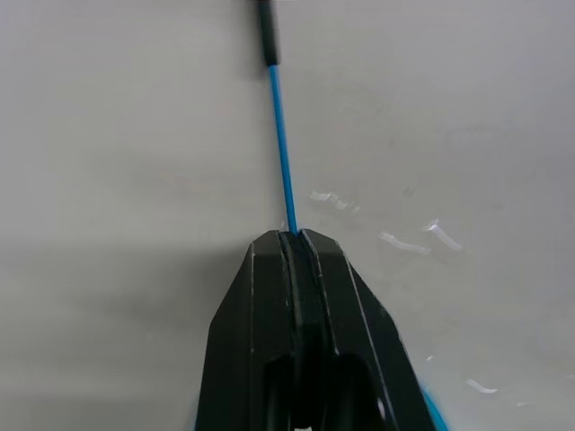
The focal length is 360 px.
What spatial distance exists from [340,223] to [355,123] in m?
0.029

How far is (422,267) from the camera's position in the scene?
0.106 m

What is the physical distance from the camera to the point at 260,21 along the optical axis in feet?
0.307

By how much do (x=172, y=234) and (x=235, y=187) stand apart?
23 mm

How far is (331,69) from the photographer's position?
97mm

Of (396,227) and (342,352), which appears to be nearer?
(342,352)

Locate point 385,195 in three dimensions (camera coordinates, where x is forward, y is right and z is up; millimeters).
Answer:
(105, 29, 7)

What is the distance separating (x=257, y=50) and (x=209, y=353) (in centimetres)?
7.7

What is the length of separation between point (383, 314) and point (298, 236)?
1.18 inches

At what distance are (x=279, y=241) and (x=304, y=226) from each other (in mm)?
20

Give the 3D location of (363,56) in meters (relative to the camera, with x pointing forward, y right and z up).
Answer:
(0.097, 0.021, 0.045)

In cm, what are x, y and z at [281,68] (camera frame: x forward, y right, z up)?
(9.7, -0.1, 4.1)

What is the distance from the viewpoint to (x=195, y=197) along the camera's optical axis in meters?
0.101

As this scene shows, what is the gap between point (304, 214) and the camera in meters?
0.101

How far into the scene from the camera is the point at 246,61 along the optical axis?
9.5cm

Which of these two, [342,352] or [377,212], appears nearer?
[342,352]

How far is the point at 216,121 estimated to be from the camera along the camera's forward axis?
0.098 metres

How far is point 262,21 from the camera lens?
9.4 cm

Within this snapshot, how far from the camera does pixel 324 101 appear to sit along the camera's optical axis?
0.098 metres

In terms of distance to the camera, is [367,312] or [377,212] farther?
[377,212]

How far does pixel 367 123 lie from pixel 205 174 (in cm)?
4.9
